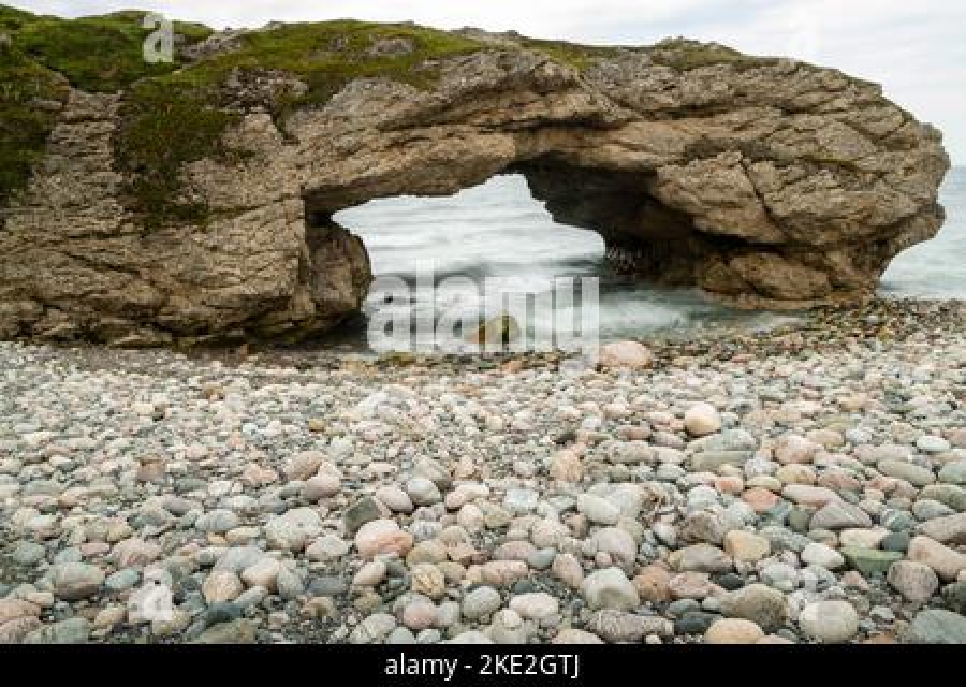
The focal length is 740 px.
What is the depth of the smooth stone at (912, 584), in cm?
390.4
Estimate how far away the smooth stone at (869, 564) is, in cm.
413.3
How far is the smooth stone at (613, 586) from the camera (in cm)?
392.2
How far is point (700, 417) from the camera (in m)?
6.539
